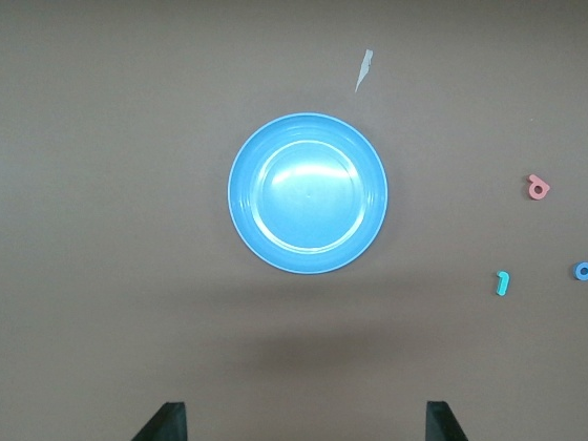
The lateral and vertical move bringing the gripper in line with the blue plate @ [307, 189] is 2.3 cm to the left and 11.6 cm up.
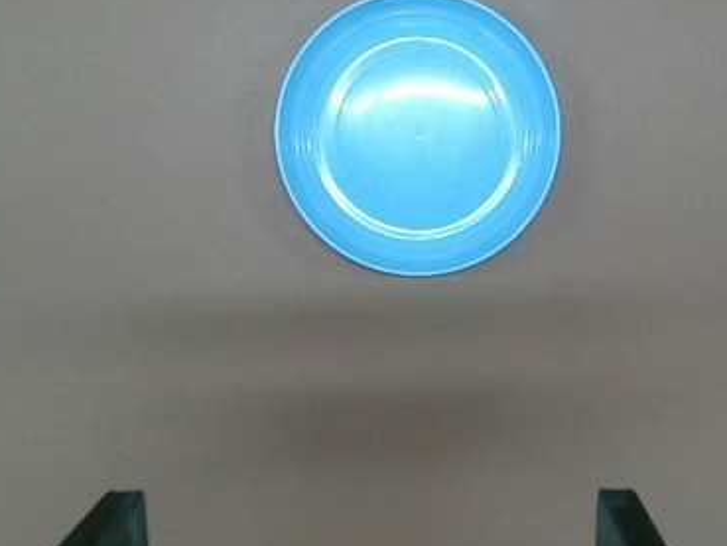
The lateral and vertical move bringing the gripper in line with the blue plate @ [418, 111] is 0.7 cm to the right and 10.4 cm up.
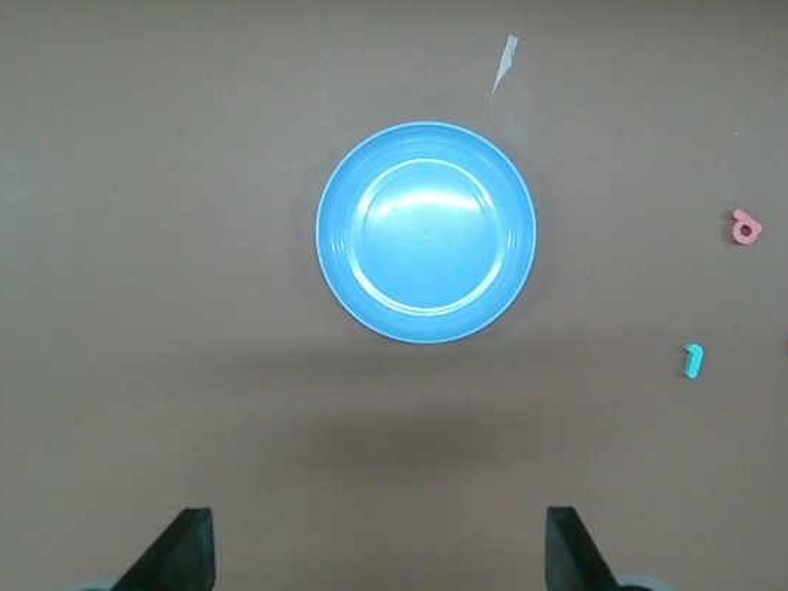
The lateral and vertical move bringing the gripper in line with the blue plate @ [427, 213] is 2.0 cm to the right and 11.6 cm up.
